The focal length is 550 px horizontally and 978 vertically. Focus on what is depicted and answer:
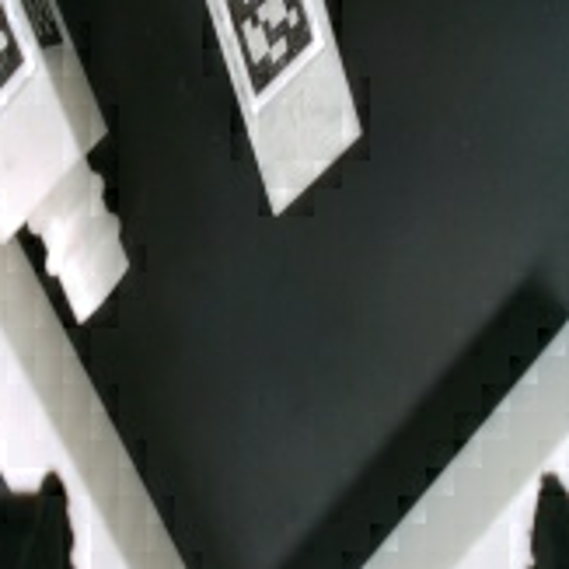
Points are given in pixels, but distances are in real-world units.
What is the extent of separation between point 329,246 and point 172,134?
0.061 meters

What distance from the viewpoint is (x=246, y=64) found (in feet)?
0.523

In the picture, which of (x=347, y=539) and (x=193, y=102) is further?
(x=347, y=539)

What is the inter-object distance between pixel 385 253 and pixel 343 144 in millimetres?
47

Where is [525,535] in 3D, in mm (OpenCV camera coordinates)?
(79, 46, 188)

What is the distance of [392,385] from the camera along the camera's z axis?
0.211 meters

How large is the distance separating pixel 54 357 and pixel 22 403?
14 millimetres

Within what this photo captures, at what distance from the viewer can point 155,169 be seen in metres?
0.194

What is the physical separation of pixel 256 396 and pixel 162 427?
0.036 meters

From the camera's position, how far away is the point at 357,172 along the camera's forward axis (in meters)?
0.197

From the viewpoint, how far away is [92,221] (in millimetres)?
175

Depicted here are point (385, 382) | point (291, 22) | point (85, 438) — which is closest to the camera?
point (291, 22)

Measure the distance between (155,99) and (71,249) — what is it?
0.135 feet

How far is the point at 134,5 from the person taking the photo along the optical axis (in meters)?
0.184

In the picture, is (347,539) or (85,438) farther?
(347,539)

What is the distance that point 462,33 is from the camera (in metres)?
0.191

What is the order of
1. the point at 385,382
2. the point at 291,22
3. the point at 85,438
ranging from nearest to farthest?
the point at 291,22 → the point at 85,438 → the point at 385,382

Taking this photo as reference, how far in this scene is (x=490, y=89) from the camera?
194 millimetres

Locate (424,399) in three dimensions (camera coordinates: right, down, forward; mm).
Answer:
(53, 24, 212)

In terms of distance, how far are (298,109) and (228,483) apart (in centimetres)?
9.3

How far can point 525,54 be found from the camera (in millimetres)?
193

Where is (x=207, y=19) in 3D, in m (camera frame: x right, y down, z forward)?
(-0.026, -0.051, 0.186)

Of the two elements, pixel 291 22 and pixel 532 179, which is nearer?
pixel 291 22
